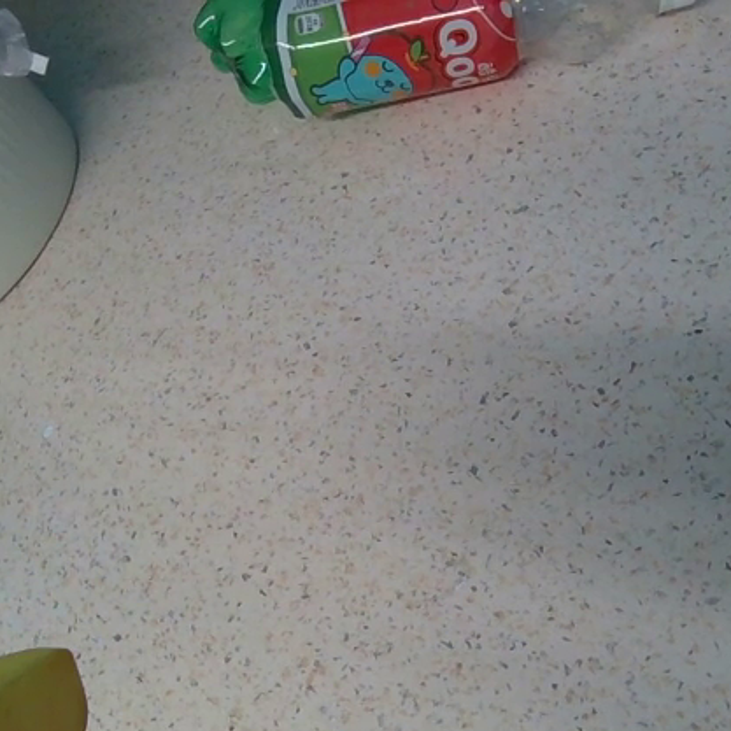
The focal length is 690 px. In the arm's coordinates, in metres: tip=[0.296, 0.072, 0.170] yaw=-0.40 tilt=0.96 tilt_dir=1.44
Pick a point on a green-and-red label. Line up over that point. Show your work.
Green-and-red label: at (351, 53)
Spot straight below the gripper: (586, 728)
Error right in the image ≈ -0.069 m
Error up in the image ≈ 0.300 m
Image right, in the arm's axes = (cos(yaw), sin(yaw)) = (cos(-0.40), sin(-0.40)) = (0.921, -0.389)
Image up, in the arm's axes = (-sin(yaw), cos(yaw)) = (0.389, 0.921)
Move = error right × image right + error up × image up = -0.069 × (0.921, -0.389) + 0.300 × (0.389, 0.921) = (0.053, 0.303) m
New position = tip + move = (0.296, 0.072) + (0.053, 0.303) = (0.349, 0.375) m
Distance to move = √(0.053² + 0.303²) = 0.308 m
Already lined up (within 0.02 m)? 0.308 ≥ 0.02, so no
